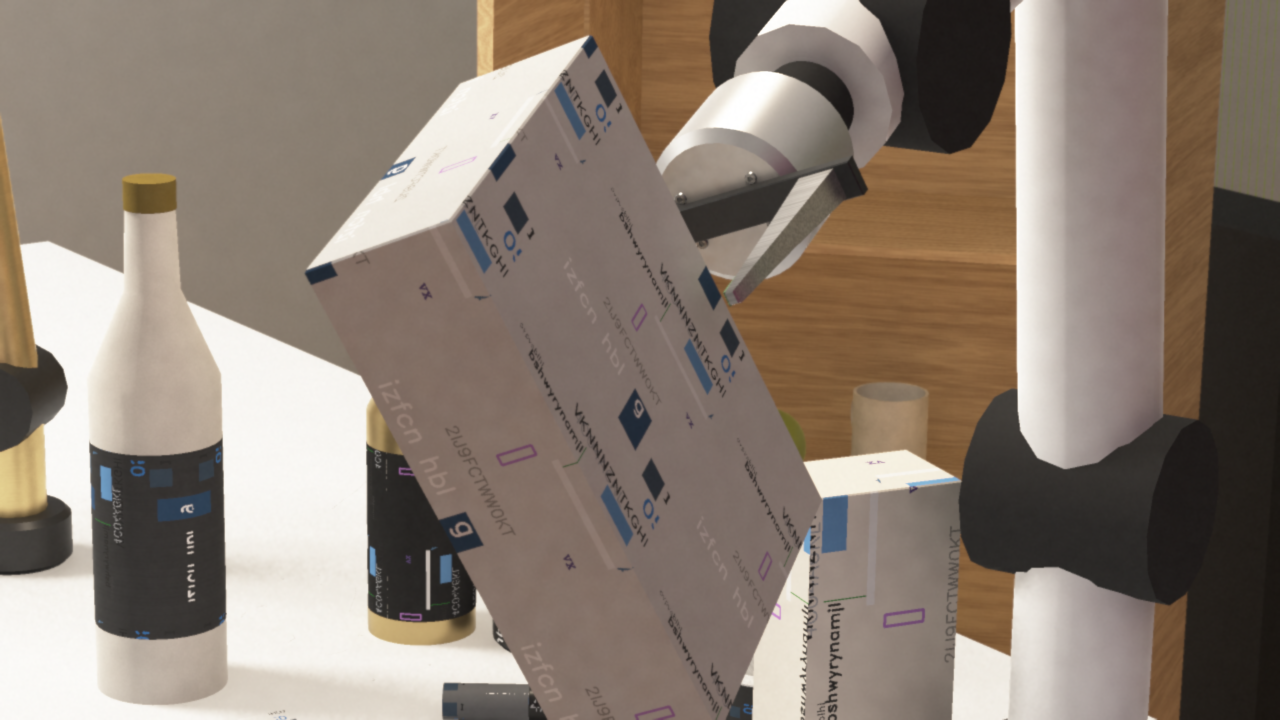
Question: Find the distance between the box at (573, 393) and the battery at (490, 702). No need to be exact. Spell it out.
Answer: Seventy-one centimetres.

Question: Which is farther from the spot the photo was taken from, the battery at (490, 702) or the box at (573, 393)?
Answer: The battery.

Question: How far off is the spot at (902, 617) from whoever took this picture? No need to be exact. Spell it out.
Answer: One hundred sixty-four centimetres.

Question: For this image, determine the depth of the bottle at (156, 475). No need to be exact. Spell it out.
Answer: One hundred seventy-three centimetres.

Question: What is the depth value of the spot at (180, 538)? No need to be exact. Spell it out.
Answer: One hundred seventy-four centimetres.

